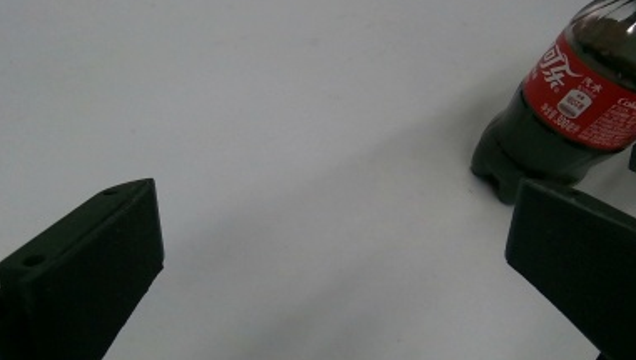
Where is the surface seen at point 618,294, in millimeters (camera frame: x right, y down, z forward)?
(57, 22, 69)

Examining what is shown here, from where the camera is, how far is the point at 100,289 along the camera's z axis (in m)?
0.07

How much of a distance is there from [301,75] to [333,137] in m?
0.06

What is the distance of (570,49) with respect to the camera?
173mm

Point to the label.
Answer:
(595,92)

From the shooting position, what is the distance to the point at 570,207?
0.258ft

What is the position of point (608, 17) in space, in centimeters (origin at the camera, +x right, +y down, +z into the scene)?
(13.2, -7.4, 16.9)

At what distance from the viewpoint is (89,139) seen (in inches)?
8.65

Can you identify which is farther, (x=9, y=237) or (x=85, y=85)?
(x=85, y=85)

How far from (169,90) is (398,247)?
0.605ft

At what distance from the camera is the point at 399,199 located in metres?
0.23

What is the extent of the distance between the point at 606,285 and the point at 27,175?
0.26m

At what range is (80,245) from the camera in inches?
2.50

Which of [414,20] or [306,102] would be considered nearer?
[306,102]

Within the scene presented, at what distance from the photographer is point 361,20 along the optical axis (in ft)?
1.06

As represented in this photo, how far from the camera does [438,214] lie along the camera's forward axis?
0.23 meters

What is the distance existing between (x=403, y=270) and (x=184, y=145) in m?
0.15

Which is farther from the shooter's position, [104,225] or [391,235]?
[391,235]
